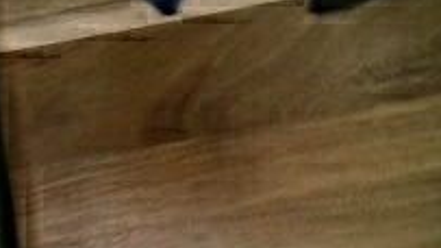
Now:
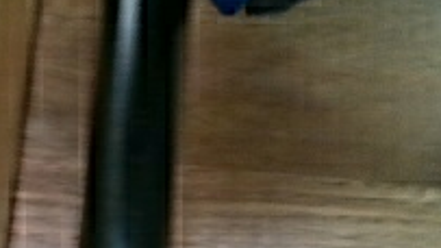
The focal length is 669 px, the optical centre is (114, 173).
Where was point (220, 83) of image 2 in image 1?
[27, 119]
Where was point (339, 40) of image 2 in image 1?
[84, 80]
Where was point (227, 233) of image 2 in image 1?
[51, 200]
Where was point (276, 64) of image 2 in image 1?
[55, 101]
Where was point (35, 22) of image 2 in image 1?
out of view
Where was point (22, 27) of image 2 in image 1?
out of view
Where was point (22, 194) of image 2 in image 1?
out of view
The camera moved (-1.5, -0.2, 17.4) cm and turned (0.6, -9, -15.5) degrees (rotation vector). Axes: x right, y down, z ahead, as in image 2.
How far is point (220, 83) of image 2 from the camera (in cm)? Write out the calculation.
Match in image 1: (27, 119)
Lens distortion: small
With the camera's turn undone = (27, 119) rotated by (-0.6, 9, 15.5) degrees = (148, 119)
Shift in x = 148 − 220 = -72 px
Pixels from centre = 148 − 114 = 34 px
Depth = (focal length × move right − pixels from centre × move ahead) / shift = (669 × (-1.5) − 34 × 17.4) / (-72) = (-1003.5 − 591.6) / (-72) = -1595.1 / (-72) = 22.2 cm
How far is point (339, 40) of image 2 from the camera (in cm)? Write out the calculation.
Match in image 1: (84, 80)
Lens distortion: small
With the camera's turn undone = (84, 80) rotated by (-0.6, 9, 15.5) degrees = (213, 96)
Shift in x = 213 − 339 = -126 px
Pixels from centre = 213 − 114 = 99 px
Depth = (focal length × move right − pixels from centre × move ahead) / shift = (669 × (-1.5) − 99 × 17.4) / (-126) = (-1003.5 − 1722.6) / (-126) = -2726.1 / (-126) = 21.6 cm
